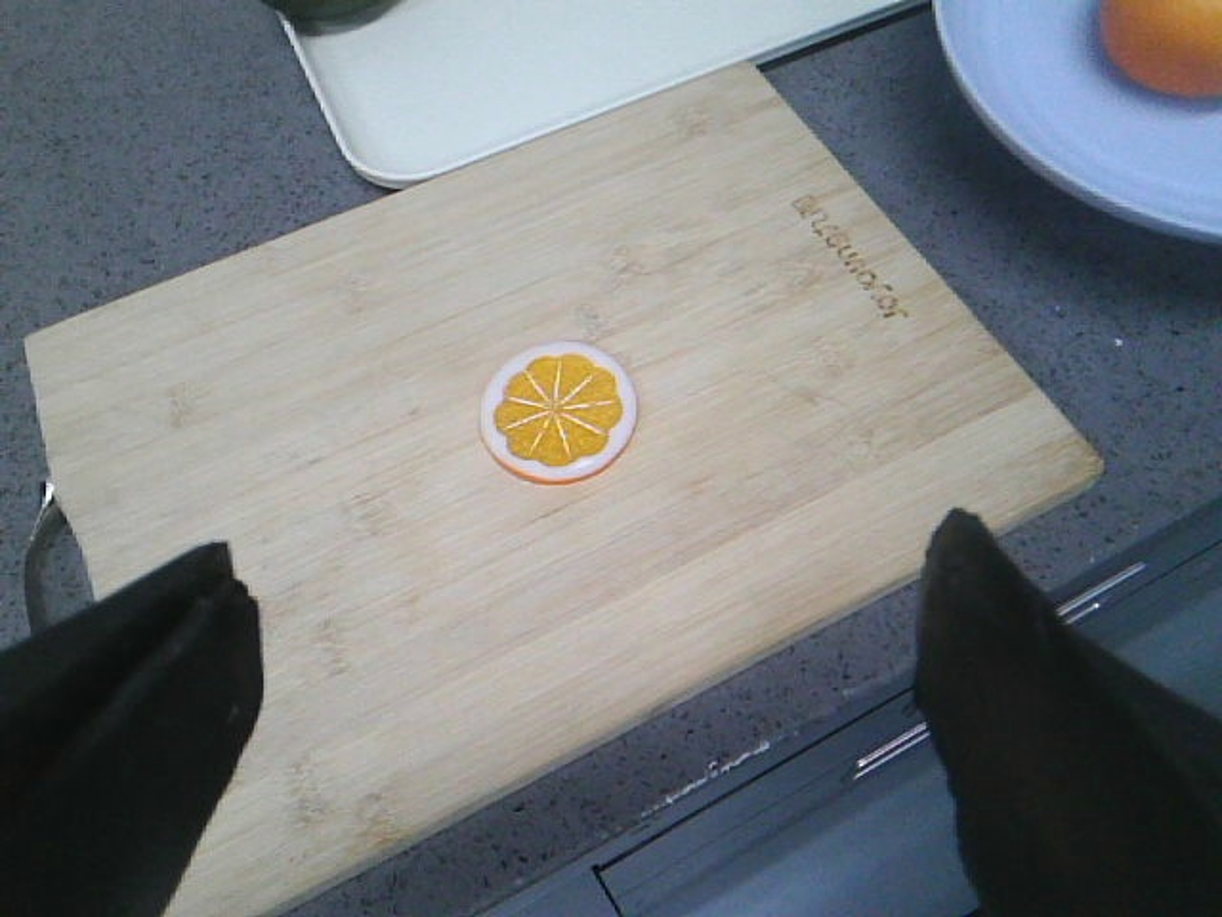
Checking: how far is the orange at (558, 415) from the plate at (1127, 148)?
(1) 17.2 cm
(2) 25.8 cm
2
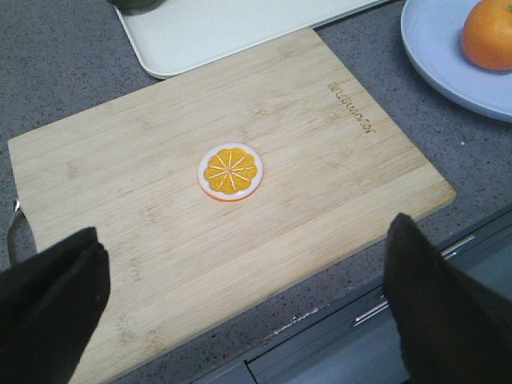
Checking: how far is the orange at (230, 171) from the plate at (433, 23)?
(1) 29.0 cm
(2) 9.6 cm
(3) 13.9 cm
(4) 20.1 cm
1
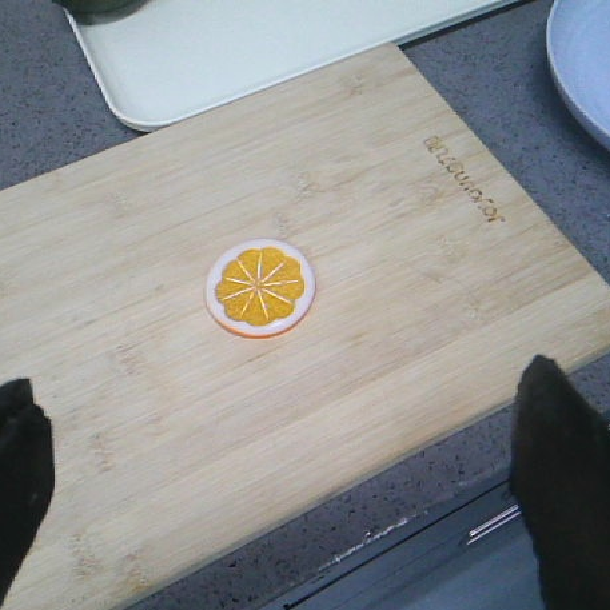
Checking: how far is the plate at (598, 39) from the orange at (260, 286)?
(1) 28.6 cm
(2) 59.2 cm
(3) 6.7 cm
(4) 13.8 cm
1
